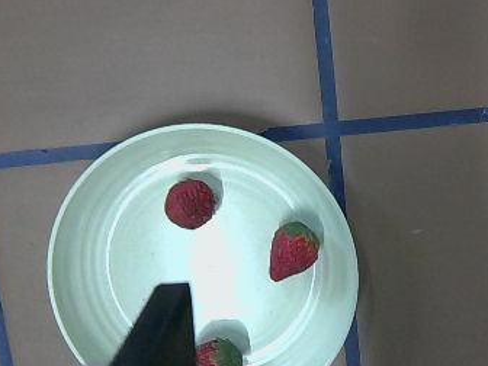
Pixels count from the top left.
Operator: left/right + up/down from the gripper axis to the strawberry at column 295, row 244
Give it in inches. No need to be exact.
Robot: left by 2 in; down by 3 in
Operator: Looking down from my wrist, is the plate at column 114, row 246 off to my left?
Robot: yep
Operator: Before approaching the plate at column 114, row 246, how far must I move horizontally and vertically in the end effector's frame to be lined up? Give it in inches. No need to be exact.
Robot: left by 7 in; down by 4 in
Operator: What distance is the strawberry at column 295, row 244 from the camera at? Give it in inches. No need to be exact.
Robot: 17 in
